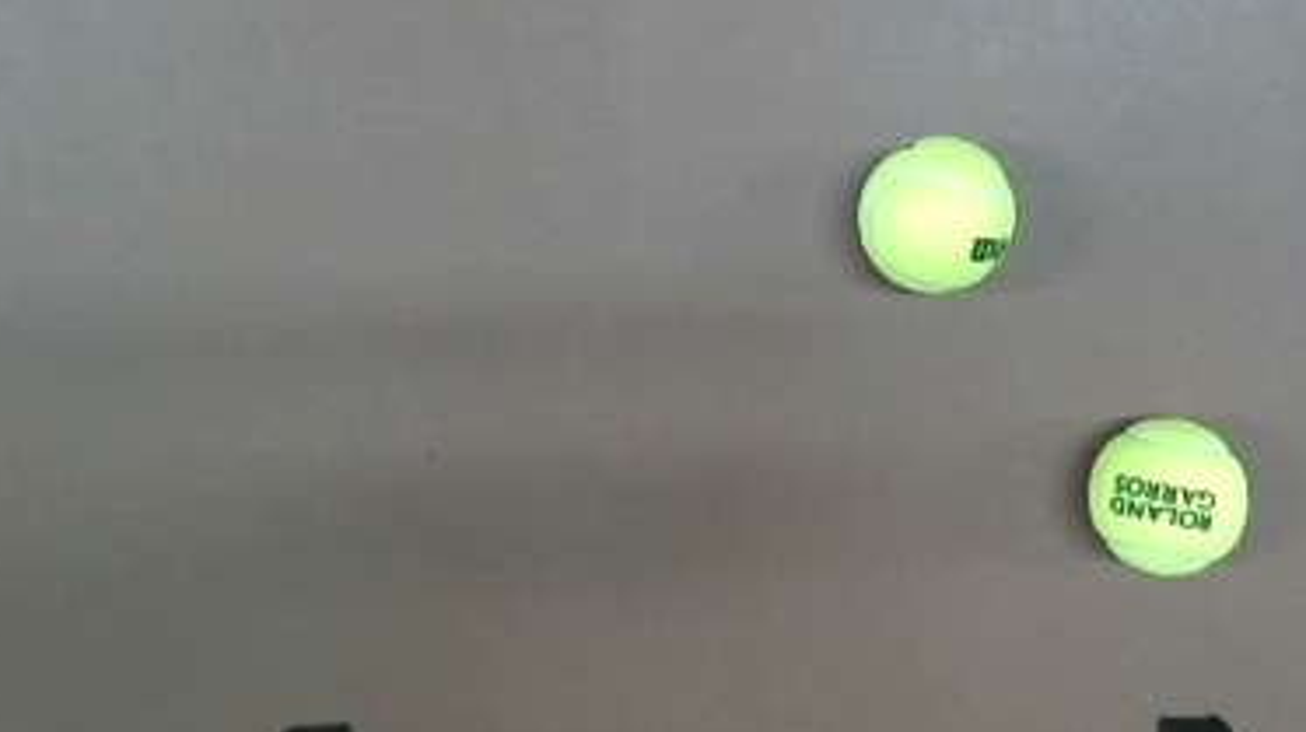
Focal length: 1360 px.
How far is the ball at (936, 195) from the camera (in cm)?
58.3
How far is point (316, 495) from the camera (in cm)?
65.2
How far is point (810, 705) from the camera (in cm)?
65.3
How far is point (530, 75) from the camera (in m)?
0.625
